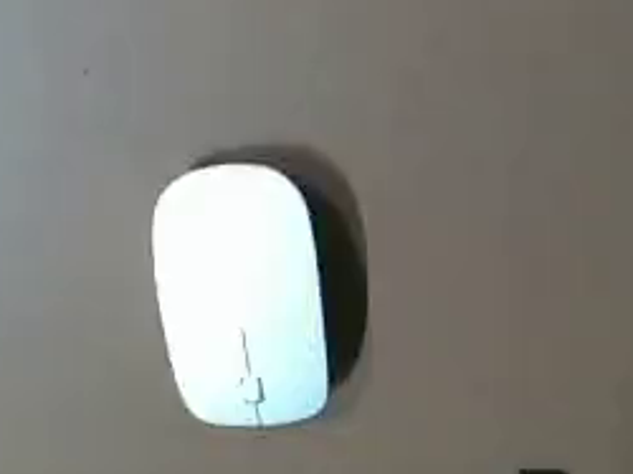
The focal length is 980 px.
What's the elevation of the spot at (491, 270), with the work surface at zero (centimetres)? About 0 cm.
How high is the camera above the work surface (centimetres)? About 31 cm.
